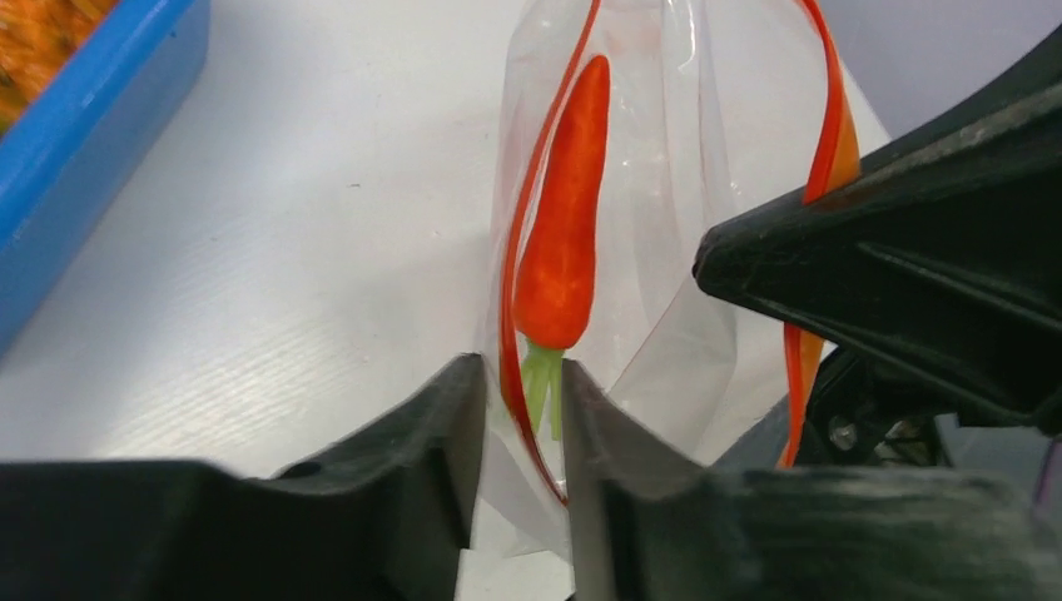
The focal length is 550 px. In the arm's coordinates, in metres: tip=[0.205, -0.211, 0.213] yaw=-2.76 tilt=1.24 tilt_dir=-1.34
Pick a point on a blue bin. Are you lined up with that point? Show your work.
Blue bin: pixel (79, 140)
Going straight down, the gripper lands at: (398, 429)
Offset right in the picture: about -0.141 m
Offset up in the picture: about 0.086 m
Picture right, in the arm's axes = (cos(yaw), sin(yaw)) = (cos(-2.76), sin(-2.76)) = (-0.928, -0.372)
Picture up, in the arm's axes = (-sin(yaw), cos(yaw)) = (0.372, -0.928)
Move = offset right * picture right + offset up * picture up = -0.141 * (-0.928, -0.372) + 0.086 * (0.372, -0.928) = (0.163, -0.027) m
Target = tip + move = (0.205, -0.211) + (0.163, -0.027) = (0.368, -0.238) m
Distance to move = sqrt(0.163^2 + (-0.027)^2) = 0.165 m
Lined up (within 0.02 m)? 0.165 >= 0.02, so no
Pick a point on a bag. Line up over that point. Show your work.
Bag: pixel (650, 338)
Going straight down, the gripper lands at: (398, 429)
Offset right in the picture: about 0.185 m
Offset up in the picture: about 0.077 m
Picture right, in the arm's axes = (cos(yaw), sin(yaw)) = (cos(-2.76), sin(-2.76)) = (-0.928, -0.372)
Picture up, in the arm's axes = (-sin(yaw), cos(yaw)) = (0.372, -0.928)
Move = offset right * picture right + offset up * picture up = 0.185 * (-0.928, -0.372) + 0.077 * (0.372, -0.928) = (-0.143, -0.140) m
Target = tip + move = (0.205, -0.211) + (-0.143, -0.140) = (0.062, -0.351) m
Distance to move = sqrt((-0.143)^2 + (-0.140)^2) = 0.200 m
Lined up already (within 0.02 m)? 0.200 >= 0.02, so no
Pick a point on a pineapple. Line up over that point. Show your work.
Pineapple: pixel (38, 30)
Going straight down, the gripper lands at: (398, 429)
Offset right in the picture: about -0.172 m
Offset up in the picture: about 0.141 m
Picture right, in the arm's axes = (cos(yaw), sin(yaw)) = (cos(-2.76), sin(-2.76)) = (-0.928, -0.372)
Picture up, in the arm's axes = (-sin(yaw), cos(yaw)) = (0.372, -0.928)
Move = offset right * picture right + offset up * picture up = -0.172 * (-0.928, -0.372) + 0.141 * (0.372, -0.928) = (0.212, -0.067) m
Target = tip + move = (0.205, -0.211) + (0.212, -0.067) = (0.417, -0.278) m
Distance to move = sqrt(0.212^2 + (-0.067)^2) = 0.222 m
Lined up already (within 0.02 m)? 0.222 >= 0.02, so no
